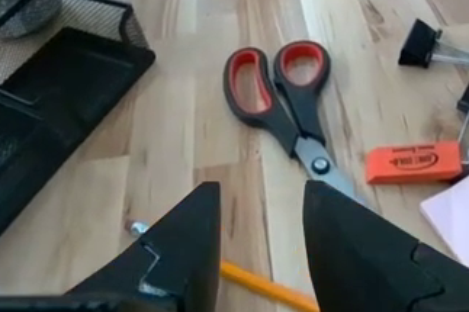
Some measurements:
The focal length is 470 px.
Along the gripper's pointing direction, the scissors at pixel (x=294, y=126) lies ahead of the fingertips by 175 mm.
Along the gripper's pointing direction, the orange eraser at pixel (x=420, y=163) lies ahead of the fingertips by 135 mm.
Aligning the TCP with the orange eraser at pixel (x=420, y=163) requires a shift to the right.
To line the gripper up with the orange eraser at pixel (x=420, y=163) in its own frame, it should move 93 mm right and 51 mm down.
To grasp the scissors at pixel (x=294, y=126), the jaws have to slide right.
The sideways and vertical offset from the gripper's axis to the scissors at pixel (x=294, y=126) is 30 mm right and 45 mm down.
